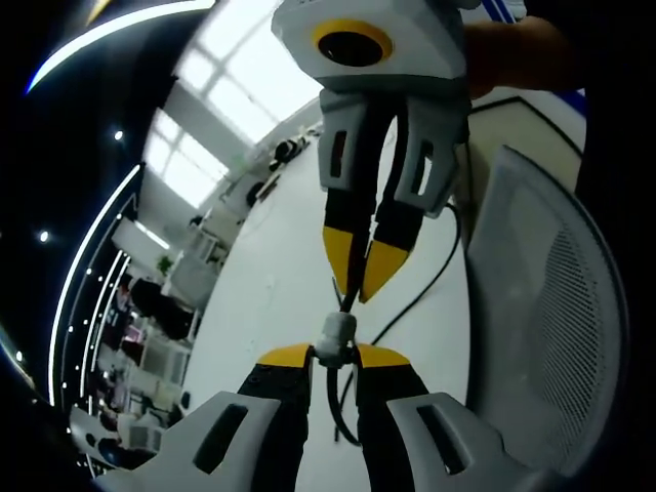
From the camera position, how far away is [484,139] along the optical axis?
4.505 ft

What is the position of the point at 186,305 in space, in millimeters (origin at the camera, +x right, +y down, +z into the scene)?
(-2007, 808, 2422)

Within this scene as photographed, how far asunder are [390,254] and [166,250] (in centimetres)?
561.3

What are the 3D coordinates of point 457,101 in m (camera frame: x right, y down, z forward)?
(0.058, -0.067, 0.070)

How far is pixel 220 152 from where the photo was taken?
2474mm

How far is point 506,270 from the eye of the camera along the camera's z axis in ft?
0.71

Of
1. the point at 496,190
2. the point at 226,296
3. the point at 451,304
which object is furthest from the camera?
the point at 226,296

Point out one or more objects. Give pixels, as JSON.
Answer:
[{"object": "small white cable gland", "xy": [335, 336]}, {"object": "black cable", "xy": [334, 403]}]

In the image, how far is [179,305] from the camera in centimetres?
221.5

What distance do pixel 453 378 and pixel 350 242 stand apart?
0.993 feet

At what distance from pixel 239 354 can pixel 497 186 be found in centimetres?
78.0

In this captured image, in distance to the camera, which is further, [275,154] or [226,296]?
[275,154]

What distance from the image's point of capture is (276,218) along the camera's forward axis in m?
1.00

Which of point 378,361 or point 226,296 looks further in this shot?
point 226,296

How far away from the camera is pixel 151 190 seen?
3.18 metres

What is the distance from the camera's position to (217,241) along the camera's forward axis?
2.94 m

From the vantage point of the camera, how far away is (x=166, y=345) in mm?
1536

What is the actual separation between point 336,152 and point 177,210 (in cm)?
475.1
